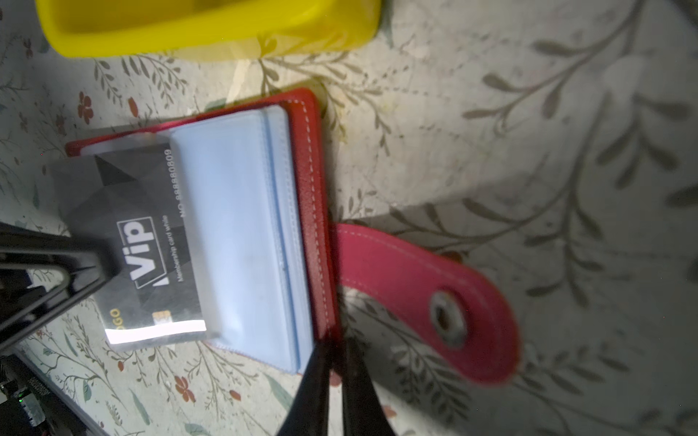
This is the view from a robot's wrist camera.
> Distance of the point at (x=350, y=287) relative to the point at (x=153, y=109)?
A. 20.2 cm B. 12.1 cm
B
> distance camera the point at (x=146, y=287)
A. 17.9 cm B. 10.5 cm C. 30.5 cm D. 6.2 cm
B
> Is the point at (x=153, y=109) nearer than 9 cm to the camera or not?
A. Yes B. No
B
